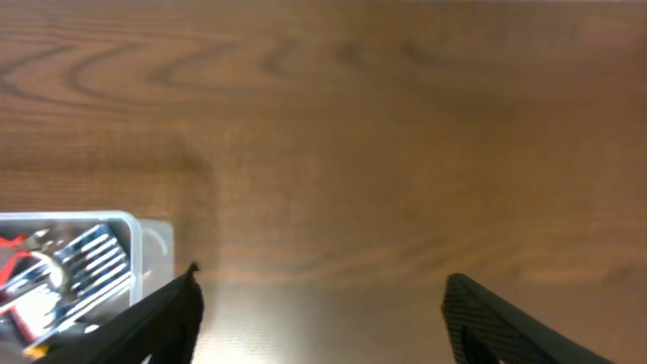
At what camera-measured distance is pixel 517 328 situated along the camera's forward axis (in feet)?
0.213

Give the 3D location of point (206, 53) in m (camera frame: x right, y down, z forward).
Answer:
(-0.138, -0.154, 0.395)

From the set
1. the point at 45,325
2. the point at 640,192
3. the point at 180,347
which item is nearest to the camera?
the point at 180,347

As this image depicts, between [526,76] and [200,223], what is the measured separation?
0.421m

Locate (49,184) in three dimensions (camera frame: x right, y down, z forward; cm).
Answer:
(-31.6, 0.5, 37.8)

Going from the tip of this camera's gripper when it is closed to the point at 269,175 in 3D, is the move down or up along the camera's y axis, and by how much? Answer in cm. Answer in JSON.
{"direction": "up", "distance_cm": 4.1}

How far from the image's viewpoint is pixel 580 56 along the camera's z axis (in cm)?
39.3

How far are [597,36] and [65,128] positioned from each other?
2.135ft

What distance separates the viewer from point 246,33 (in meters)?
0.397

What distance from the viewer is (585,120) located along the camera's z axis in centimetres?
38.5

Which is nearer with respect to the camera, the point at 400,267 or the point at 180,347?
the point at 180,347

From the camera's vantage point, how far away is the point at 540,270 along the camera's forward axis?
36.5 centimetres

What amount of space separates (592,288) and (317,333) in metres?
0.310

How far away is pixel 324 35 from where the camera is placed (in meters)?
0.397

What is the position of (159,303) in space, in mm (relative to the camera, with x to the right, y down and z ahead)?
(-37, 28, 75)

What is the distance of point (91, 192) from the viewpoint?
0.377 metres

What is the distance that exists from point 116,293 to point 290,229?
0.201 metres

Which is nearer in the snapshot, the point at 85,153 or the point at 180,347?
the point at 180,347

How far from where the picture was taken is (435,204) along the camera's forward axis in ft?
1.227

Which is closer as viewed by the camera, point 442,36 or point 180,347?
point 180,347

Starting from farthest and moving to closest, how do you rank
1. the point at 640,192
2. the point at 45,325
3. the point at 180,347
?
the point at 640,192 → the point at 45,325 → the point at 180,347

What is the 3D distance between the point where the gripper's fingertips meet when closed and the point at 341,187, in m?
0.284

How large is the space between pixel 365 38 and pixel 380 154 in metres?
0.142

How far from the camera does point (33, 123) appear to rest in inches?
15.20

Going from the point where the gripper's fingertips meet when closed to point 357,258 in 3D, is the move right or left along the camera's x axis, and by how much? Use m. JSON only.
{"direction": "right", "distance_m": 0.041}

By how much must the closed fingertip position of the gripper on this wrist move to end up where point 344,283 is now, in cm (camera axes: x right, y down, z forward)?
(2.7, 8.0, 27.0)

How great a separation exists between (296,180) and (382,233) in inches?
4.50
